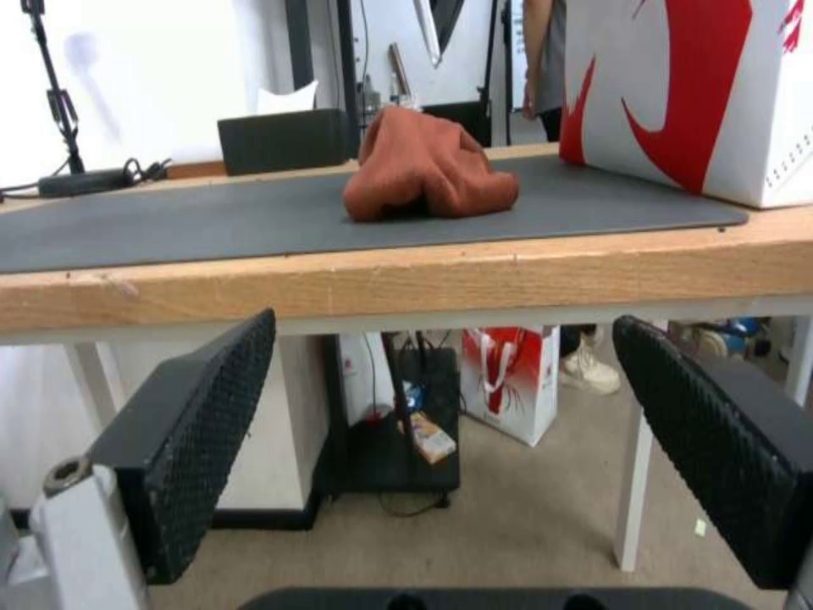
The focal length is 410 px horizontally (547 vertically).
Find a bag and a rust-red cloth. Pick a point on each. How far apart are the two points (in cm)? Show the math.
Bag: at (509, 367), depth ≈ 135.9 cm
Rust-red cloth: at (416, 155), depth ≈ 30.4 cm
Difference across the image ≈ 40.7 cm
Depth difference = 135.9 − 30.4 = 105.5 cm
Total distance = √(difference across the image² + depth difference²) = √(40.7² + 105.5²) = 113.1 cm
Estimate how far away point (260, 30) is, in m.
0.972
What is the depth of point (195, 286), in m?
0.244
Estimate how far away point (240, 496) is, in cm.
119.6
